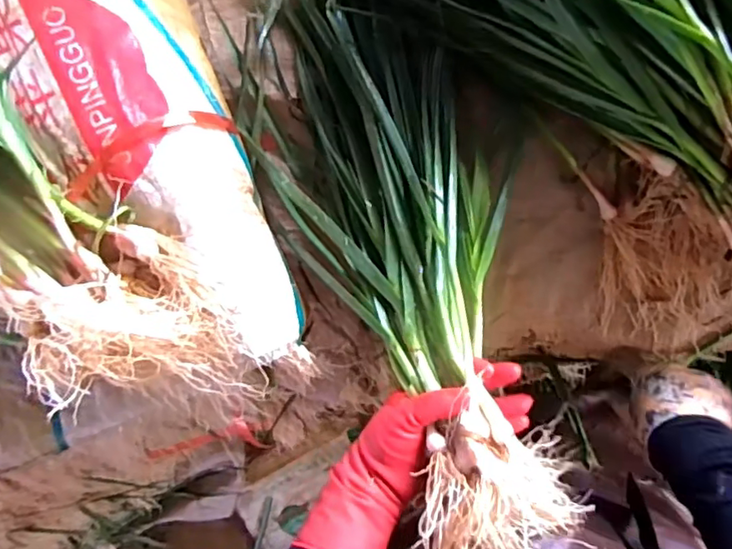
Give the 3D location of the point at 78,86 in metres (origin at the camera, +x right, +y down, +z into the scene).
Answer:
(-0.250, -0.166, 0.522)

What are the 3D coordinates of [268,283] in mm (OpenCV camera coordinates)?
(-87, 8, 528)

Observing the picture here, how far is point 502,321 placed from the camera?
1.783 ft

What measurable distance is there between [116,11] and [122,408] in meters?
0.37

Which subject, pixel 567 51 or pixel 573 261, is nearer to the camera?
pixel 567 51

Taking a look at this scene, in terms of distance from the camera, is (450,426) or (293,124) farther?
(293,124)

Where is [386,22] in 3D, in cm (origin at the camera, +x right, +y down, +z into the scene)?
(2.2, -25.0, 56.1)

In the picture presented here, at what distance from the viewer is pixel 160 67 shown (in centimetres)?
54.2

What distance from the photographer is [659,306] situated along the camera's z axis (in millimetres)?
513

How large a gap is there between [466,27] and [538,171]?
0.481ft

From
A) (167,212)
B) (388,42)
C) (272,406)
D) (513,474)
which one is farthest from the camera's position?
(272,406)

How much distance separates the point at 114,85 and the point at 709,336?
59.5cm

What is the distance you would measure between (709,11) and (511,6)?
0.16 meters

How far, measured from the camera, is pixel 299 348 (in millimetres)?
526

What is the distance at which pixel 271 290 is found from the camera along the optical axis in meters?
0.53

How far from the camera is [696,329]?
519 mm

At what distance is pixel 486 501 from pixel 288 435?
409mm

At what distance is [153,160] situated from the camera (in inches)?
20.20

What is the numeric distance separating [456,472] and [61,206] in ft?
1.25

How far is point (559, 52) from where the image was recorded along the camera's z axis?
46.0 cm

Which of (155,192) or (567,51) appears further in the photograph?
(155,192)

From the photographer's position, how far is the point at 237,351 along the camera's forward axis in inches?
19.17

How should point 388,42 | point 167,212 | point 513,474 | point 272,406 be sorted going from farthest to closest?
point 272,406, point 388,42, point 167,212, point 513,474
